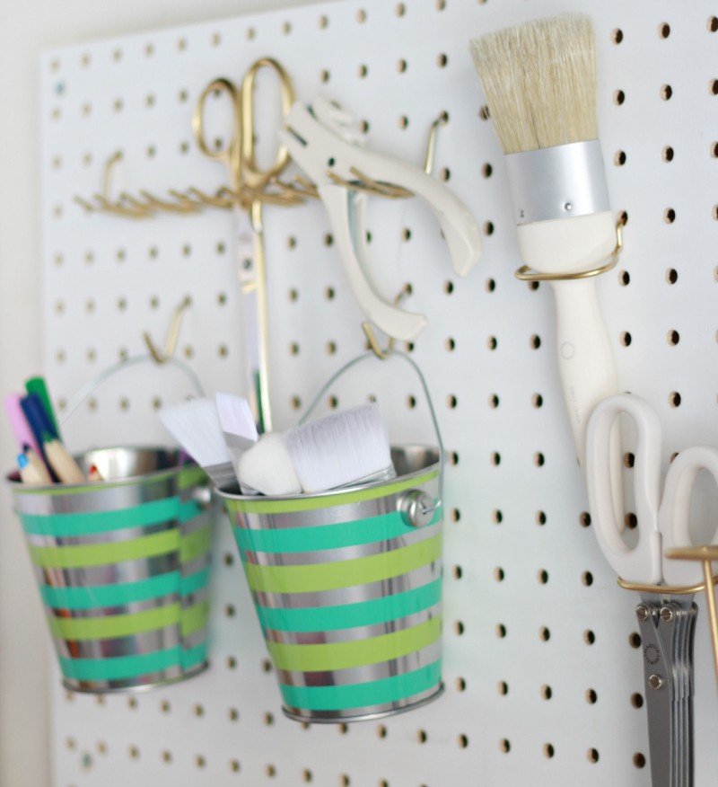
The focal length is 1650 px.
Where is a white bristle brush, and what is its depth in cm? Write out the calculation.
Pixel: (558, 190)
Edge pixels: (533, 22), (619, 517)
Size in the image = √((619 - 533)² + (517 - 22)²) = 502 px
Physical size ≈ 20.4 cm
Distance from the camera = focal length × physical size / size in the image = 1650 × 20.4 / 502 = 67.1 cm
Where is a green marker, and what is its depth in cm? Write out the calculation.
Pixel: (44, 398)
Edge pixels: (31, 377), (59, 436)
Size in the image = √((59 - 31)² + (436 - 377)²) = 65 px
Physical size ≈ 3.0 cm
Distance from the camera = focal length × physical size / size in the image = 1650 × 3.0 / 65 = 76.2 cm
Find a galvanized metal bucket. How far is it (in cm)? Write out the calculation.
Pixel: (349, 588)
Edge pixels: (344, 720), (363, 356)
Size in the image = √((363 - 344)² + (720 - 356)²) = 364 px
Physical size ≈ 15.2 cm
Distance from the camera = focal length × physical size / size in the image = 1650 × 15.2 / 364 = 68.9 cm
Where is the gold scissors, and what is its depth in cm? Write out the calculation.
Pixel: (251, 203)
Edge pixels: (249, 68), (262, 429)
Size in the image = √((262 - 249)² + (429 - 68)²) = 361 px
Physical size ≈ 17.0 cm
Distance from the camera = focal length × physical size / size in the image = 1650 × 17.0 / 361 = 77.7 cm
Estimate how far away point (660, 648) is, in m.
0.660
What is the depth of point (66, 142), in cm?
84.1
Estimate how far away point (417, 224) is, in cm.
75.2
